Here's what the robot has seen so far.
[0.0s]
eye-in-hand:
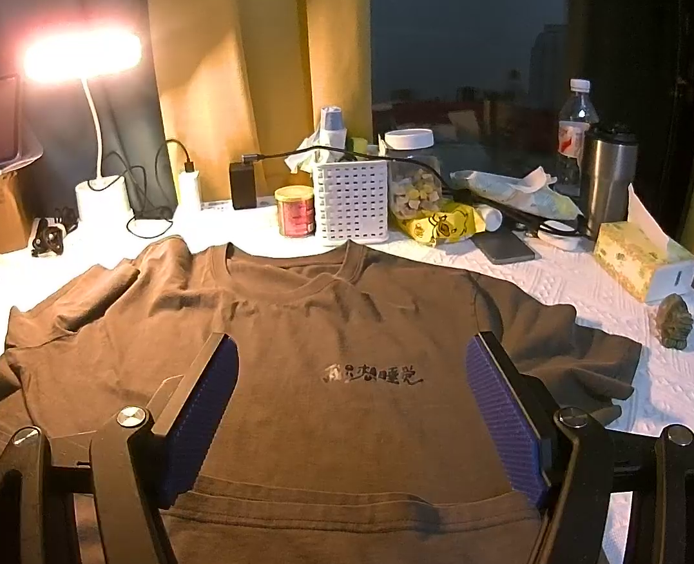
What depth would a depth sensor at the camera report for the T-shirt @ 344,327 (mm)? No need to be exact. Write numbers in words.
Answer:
Three hundred seventy-two millimetres
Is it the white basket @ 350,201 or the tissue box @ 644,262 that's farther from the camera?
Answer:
The white basket
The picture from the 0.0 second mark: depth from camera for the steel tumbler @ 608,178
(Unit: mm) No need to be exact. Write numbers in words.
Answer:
Four hundred fifty-three millimetres
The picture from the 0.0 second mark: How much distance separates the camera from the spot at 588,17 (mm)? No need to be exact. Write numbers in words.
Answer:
Six hundred eighty-three millimetres
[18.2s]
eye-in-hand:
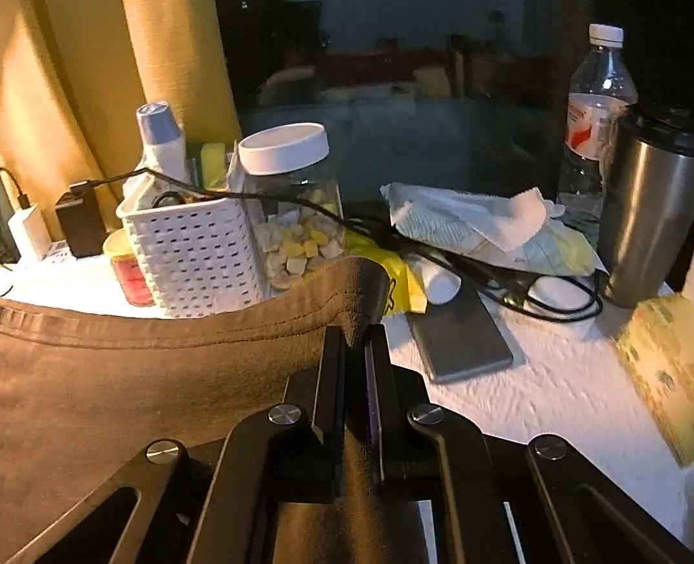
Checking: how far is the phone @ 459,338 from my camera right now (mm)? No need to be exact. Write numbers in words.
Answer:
Two hundred eighty-nine millimetres
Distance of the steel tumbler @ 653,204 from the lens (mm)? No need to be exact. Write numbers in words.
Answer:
Two hundred thirty-three millimetres
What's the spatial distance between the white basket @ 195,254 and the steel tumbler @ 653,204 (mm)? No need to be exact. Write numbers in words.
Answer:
Three hundred fifty-three millimetres
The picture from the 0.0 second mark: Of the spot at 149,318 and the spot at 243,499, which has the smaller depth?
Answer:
The spot at 243,499
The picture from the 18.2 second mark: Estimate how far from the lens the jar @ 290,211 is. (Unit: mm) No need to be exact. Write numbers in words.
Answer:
Two hundred seventy-six millimetres
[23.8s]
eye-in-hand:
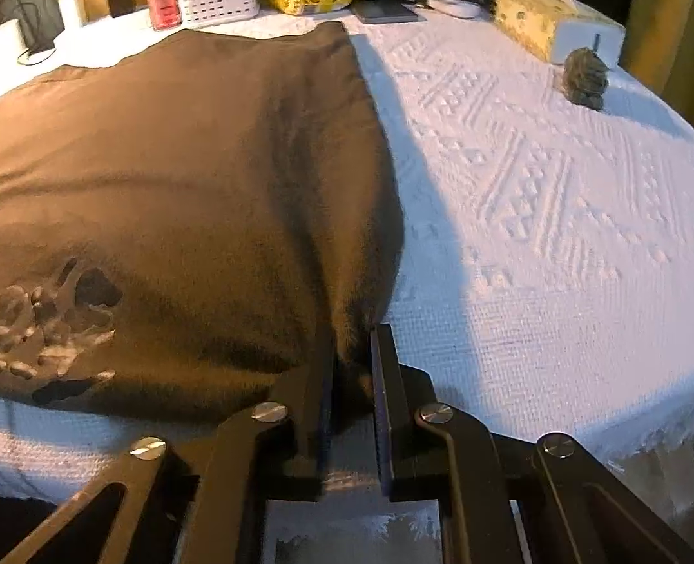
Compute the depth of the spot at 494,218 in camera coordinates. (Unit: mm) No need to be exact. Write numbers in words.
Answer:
One hundred seventy-three millimetres
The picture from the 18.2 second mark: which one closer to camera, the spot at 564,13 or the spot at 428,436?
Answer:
The spot at 428,436
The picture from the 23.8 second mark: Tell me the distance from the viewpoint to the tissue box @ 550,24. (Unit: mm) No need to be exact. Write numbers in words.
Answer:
Two hundred sixty-two millimetres
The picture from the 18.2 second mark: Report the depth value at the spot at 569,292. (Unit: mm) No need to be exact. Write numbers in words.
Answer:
Two hundred eighty-three millimetres
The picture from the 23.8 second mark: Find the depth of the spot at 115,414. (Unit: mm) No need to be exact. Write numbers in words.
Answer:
One hundred fifteen millimetres
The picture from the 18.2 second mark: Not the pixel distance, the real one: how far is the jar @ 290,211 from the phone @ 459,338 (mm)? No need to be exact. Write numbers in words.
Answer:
One hundred fifty-six millimetres
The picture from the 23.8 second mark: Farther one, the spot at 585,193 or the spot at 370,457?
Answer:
The spot at 585,193
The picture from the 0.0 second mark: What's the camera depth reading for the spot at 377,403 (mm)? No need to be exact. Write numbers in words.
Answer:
Two hundred ninety-five millimetres
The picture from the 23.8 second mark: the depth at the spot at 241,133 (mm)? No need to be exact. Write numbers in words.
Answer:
Two hundred one millimetres
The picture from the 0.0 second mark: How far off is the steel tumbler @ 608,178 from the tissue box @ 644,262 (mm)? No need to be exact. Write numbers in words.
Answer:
One hundred fifty-eight millimetres
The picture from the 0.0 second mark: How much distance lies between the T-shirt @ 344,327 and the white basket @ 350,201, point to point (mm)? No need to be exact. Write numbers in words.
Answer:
One hundred ninety-six millimetres
